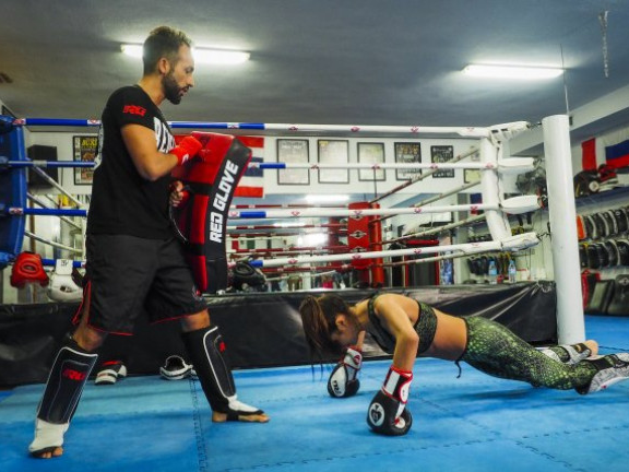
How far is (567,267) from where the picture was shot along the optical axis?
10.2ft

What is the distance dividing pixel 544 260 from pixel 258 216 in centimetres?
704

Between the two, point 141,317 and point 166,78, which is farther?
point 141,317

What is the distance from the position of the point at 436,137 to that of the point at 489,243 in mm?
6012

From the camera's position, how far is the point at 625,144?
751 cm

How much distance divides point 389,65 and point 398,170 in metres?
3.02

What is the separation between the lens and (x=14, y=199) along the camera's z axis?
8.99 feet

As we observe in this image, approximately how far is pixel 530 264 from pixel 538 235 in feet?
20.4

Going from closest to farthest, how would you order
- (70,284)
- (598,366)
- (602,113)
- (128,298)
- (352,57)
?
1. (128,298)
2. (598,366)
3. (70,284)
4. (352,57)
5. (602,113)

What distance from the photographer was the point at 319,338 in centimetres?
194

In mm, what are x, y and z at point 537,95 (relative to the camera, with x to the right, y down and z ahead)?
(2992, -1880, 7389)

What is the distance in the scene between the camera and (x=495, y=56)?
6.06 m

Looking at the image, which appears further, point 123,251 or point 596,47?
point 596,47

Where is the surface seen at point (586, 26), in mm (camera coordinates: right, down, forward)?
(2681, -2058, 5432)

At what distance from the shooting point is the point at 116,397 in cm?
247

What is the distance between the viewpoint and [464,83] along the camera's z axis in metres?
6.74

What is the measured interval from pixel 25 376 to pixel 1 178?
1.03 meters

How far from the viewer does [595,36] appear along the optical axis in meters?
5.65

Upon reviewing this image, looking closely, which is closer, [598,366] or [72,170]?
[598,366]

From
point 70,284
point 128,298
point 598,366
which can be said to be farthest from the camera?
point 70,284

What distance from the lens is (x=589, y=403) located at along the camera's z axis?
2058mm

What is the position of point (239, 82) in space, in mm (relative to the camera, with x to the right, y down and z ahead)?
(-870, -1783, 6370)

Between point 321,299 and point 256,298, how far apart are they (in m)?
1.21
